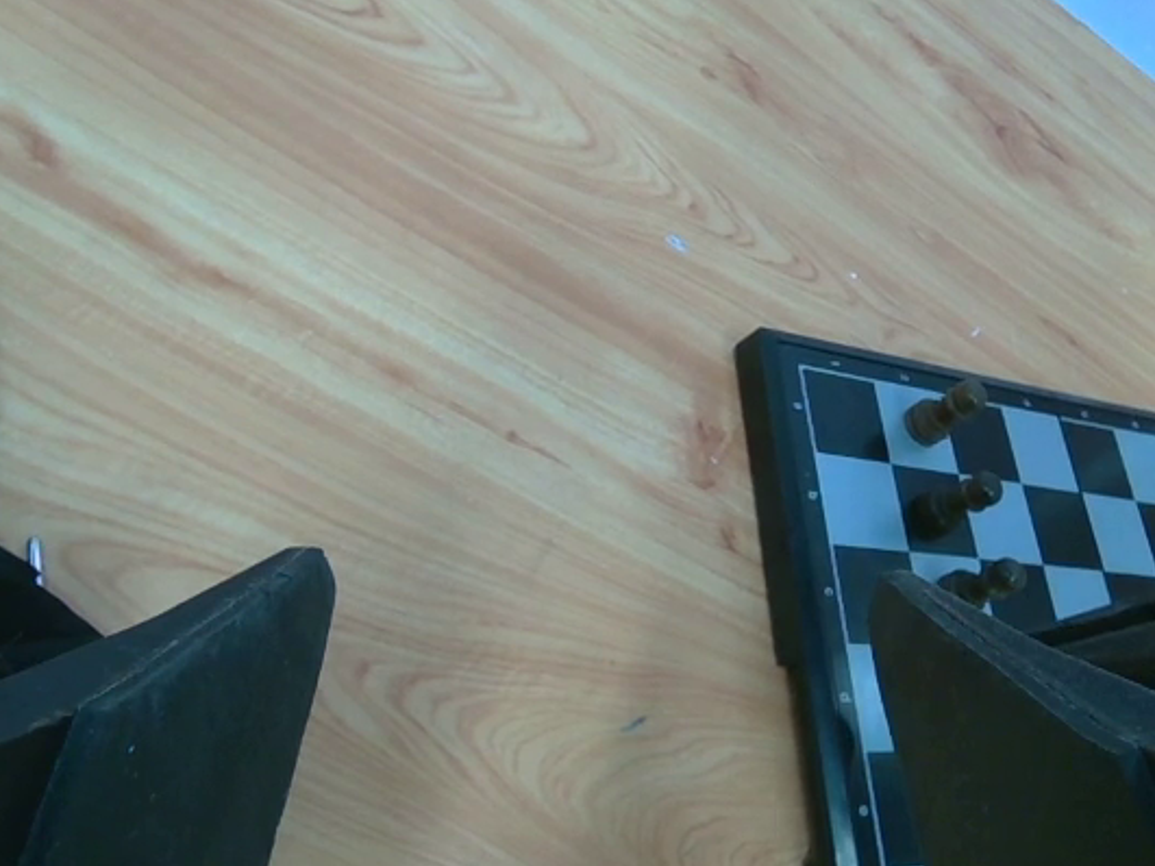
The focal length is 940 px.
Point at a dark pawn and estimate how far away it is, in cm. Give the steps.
Pixel: (934, 414)
Edge pixels: (910, 434), (980, 383)
Span in pixels = √((980 − 910)² + (434 − 383)²) = 87 px
Physical span ≈ 2.9 cm
Distance from the camera = focal length × physical span ÷ span in pixels = 940 × 2.9 ÷ 87 = 31.3 cm
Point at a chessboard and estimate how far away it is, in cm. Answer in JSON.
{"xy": [1101, 521], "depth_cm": 35.8}
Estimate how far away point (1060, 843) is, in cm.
8.6
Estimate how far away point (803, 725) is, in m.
0.276
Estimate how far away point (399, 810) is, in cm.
22.5
